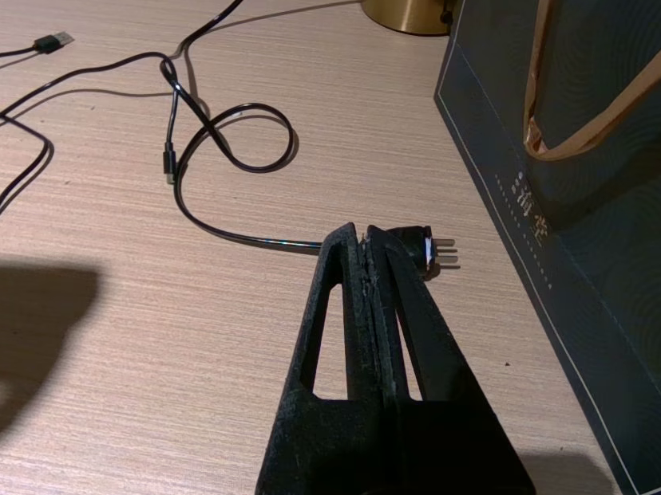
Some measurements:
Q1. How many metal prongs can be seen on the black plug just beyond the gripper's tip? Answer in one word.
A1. Three

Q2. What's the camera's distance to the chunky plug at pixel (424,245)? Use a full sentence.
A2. Looking through the camera, the chunky plug at pixel (424,245) is about 12.7 inches away.

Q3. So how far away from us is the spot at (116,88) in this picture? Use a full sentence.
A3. Measured from the camera, the spot at (116,88) is 16.6 inches away.

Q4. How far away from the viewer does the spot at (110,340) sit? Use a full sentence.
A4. The scene depth at the spot at (110,340) is 11.4 inches.

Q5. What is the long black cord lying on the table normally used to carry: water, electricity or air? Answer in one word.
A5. Electricity

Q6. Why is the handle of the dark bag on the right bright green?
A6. The handle of the dark bag is actually brown, not bright green.

